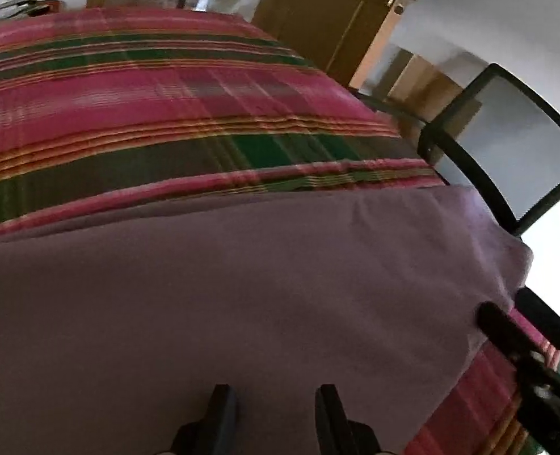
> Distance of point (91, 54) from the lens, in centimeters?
30.0 cm
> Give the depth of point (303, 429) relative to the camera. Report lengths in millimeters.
118 mm
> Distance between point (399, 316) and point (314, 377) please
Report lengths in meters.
0.064 m
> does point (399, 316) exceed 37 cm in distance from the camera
no
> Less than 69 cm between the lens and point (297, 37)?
no
